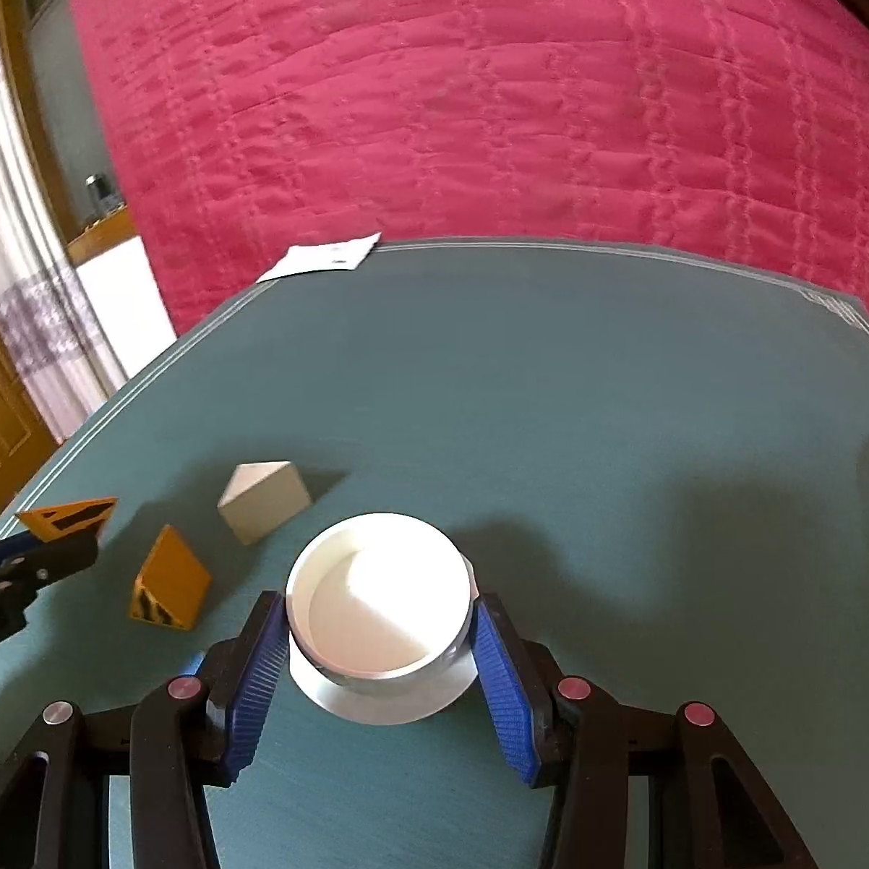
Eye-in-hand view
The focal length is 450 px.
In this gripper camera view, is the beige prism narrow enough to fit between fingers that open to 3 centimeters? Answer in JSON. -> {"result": false}
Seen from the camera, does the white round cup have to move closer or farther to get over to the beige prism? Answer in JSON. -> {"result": "farther"}
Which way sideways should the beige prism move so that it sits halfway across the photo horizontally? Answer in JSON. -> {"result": "right"}
